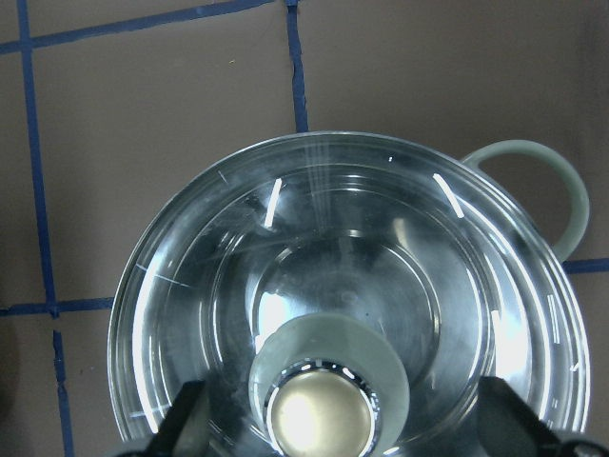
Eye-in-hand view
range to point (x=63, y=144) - 0.386 m.
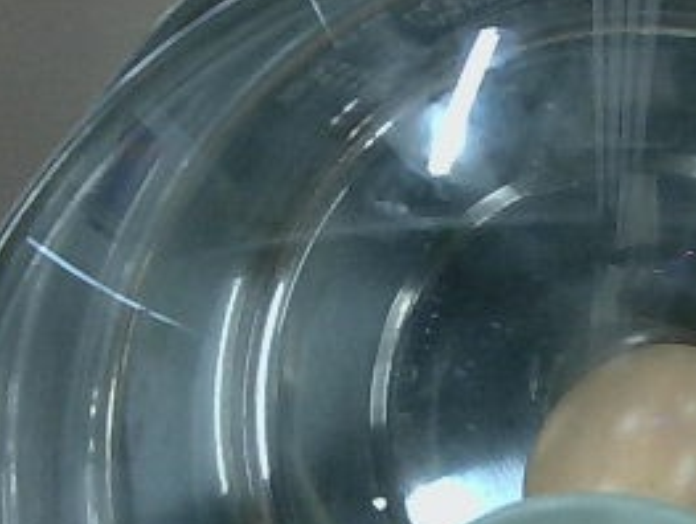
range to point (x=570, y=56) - 0.249 m.
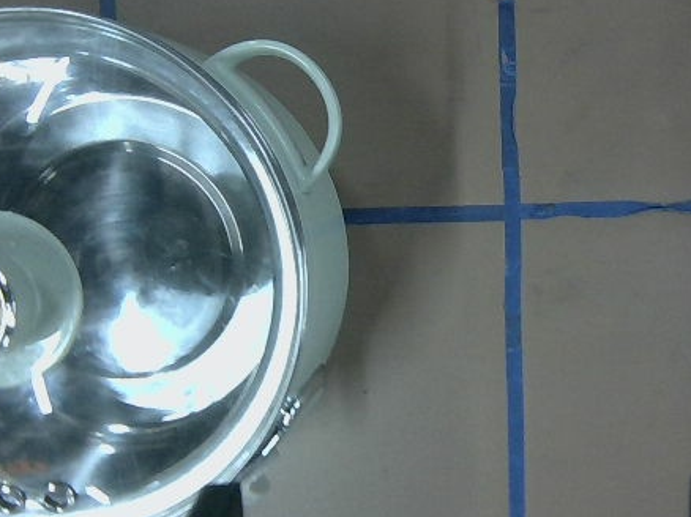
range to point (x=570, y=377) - 0.439 m.
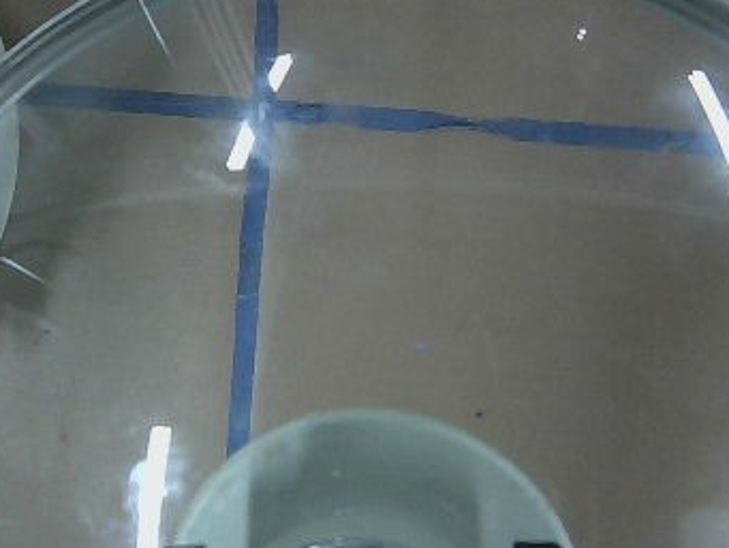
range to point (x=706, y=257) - 0.440 m.
